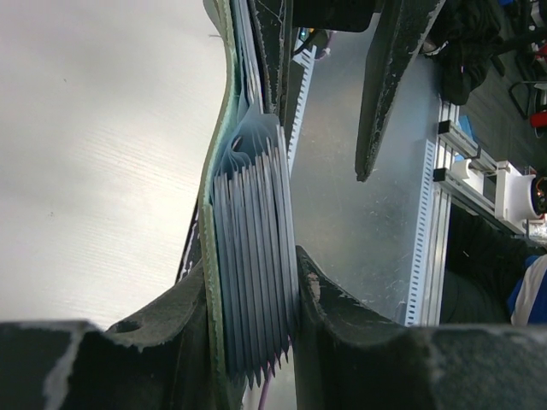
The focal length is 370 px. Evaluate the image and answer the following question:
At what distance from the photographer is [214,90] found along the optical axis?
47.3 cm

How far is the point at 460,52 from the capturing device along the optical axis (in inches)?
31.35

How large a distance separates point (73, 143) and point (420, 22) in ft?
1.128

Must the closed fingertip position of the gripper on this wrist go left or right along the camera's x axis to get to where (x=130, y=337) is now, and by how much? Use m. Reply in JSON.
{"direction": "left", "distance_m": 0.019}

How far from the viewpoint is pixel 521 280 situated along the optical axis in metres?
0.934

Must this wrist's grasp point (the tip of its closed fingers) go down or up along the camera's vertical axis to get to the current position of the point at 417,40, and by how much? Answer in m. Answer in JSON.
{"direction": "up", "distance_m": 0.078}

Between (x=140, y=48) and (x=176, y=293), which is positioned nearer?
(x=176, y=293)

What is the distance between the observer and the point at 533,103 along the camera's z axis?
3.917 meters

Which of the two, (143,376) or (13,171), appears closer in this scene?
(143,376)

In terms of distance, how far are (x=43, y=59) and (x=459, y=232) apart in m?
0.983

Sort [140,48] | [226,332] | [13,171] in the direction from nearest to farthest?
[226,332], [13,171], [140,48]

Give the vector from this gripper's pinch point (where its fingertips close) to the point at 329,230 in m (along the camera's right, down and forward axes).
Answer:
(0.093, 0.020, 0.432)

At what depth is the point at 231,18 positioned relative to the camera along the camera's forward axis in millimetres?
107

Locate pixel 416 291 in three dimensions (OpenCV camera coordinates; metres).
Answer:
(0.277, 0.168, 0.723)

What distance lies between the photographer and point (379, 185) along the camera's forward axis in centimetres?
67.3

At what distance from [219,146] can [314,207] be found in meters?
0.472

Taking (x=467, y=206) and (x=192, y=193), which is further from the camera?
(x=467, y=206)

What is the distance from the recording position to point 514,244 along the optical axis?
1033mm

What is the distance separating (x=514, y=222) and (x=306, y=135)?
27.12 inches

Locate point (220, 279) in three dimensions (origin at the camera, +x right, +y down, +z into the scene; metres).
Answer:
(-0.013, 0.019, 0.092)

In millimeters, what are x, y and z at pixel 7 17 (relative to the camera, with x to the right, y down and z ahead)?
(-249, -175, 334)

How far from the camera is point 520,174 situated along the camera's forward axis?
0.935m

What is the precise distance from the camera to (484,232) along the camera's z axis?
1050 mm

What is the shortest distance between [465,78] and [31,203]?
2.829 feet

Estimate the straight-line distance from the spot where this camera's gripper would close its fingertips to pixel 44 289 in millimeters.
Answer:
288

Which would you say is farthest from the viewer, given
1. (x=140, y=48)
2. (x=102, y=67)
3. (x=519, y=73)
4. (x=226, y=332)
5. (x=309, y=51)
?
(x=519, y=73)
